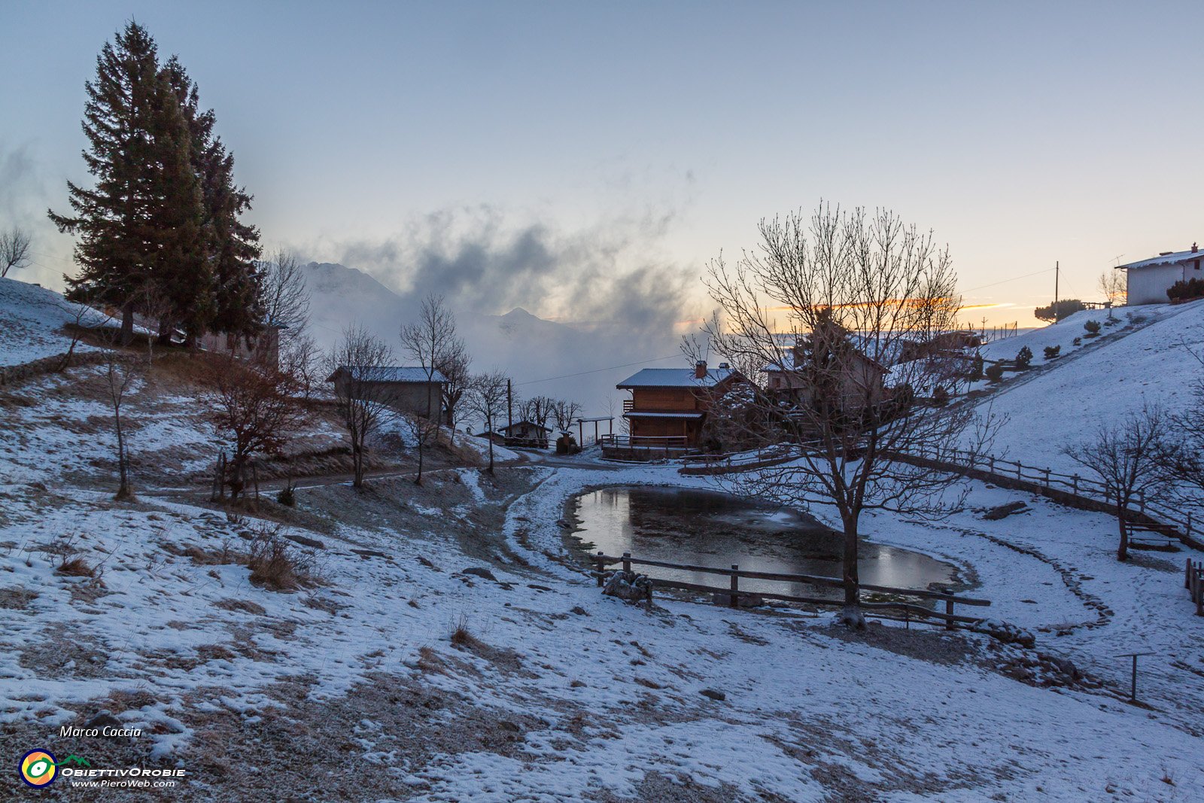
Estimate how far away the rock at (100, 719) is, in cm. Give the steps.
Edges: (84, 724), (122, 723)
Physical size ~ 29.4 cm
Size in pixels = sqrt((122 - 84)**2 + (724 - 723)**2) = 38 px
Focal length ~ 650 px
Distance from the camera = focal length * physical size / size in pixels = 650 * 29.4 / 38 = 502.9 cm
